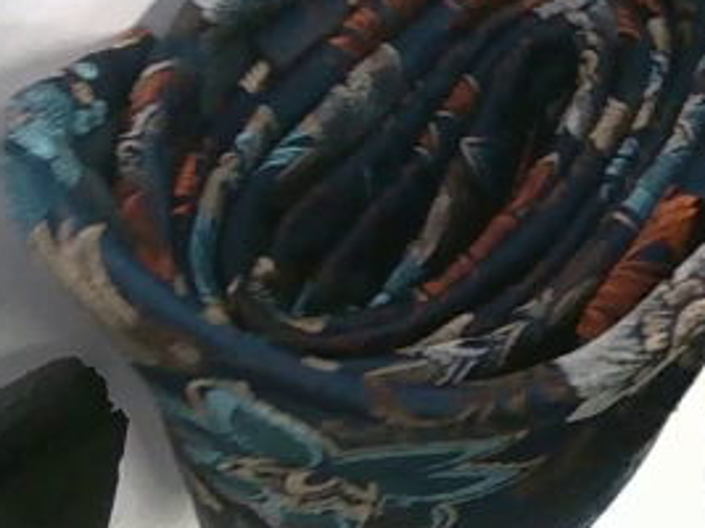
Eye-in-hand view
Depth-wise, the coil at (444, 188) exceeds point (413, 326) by 0.02 meters.
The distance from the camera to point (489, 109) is 0.15 meters.
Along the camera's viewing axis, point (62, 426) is 0.13 meters out.
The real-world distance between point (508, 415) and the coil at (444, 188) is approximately 0.05 meters.
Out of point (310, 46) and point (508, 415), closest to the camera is point (508, 415).
